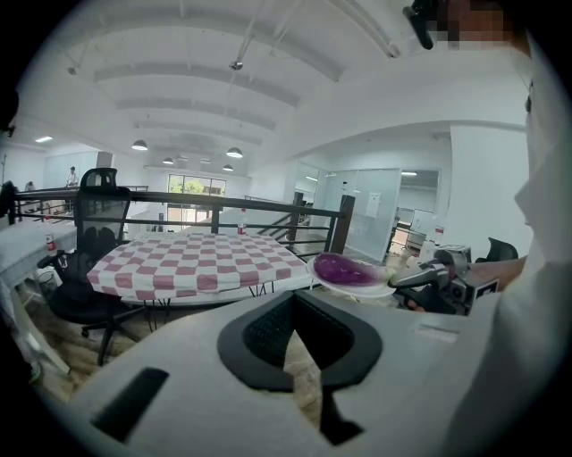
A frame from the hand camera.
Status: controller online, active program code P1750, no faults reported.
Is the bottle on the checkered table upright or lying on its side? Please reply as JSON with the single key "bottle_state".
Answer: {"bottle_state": "upright"}
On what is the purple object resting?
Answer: A white plate
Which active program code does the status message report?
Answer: The active program code is P1750.
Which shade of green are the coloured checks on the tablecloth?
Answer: They are reddish-pink, not green.
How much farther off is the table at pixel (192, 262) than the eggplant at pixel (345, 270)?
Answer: 1.2 ft
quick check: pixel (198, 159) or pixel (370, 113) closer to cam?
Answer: Pixel (370, 113)
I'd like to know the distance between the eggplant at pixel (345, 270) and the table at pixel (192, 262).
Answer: 2.2 ft
